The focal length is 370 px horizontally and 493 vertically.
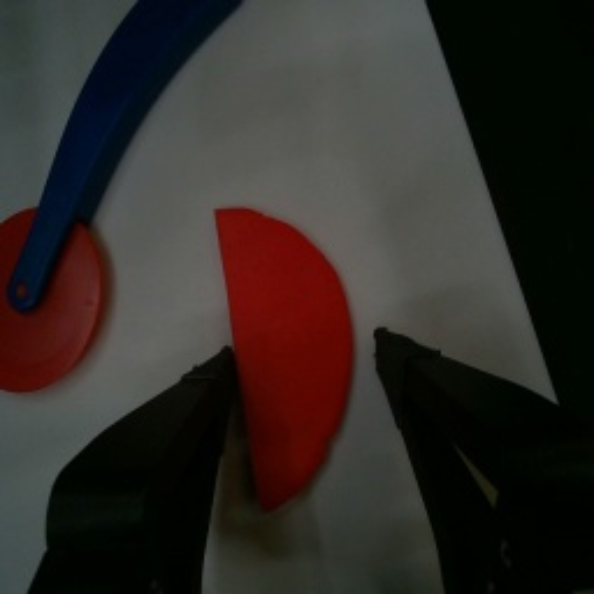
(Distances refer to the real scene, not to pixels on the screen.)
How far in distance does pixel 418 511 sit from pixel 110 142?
17.2 cm

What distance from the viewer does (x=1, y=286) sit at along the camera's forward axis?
14.8cm

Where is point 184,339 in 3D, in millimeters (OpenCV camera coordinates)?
(-50, 13, 159)

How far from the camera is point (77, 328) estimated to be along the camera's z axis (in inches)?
5.87

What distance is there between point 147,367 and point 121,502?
94mm

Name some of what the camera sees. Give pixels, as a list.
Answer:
- white board (302, 117)

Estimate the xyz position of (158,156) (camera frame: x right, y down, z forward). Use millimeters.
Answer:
(-64, -49, 166)

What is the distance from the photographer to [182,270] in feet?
0.532

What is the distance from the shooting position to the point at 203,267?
16.2 centimetres

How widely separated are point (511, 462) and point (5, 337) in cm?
17.9

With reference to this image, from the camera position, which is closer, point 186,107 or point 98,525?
point 98,525

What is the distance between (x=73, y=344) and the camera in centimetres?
14.8

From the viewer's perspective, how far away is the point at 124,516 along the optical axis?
6.9 centimetres

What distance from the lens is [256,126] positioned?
0.166 m

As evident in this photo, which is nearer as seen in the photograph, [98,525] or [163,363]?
[98,525]

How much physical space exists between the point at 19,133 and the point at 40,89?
0.019 metres

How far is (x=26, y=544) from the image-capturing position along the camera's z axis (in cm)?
14.8

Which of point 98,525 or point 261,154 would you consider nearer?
point 98,525
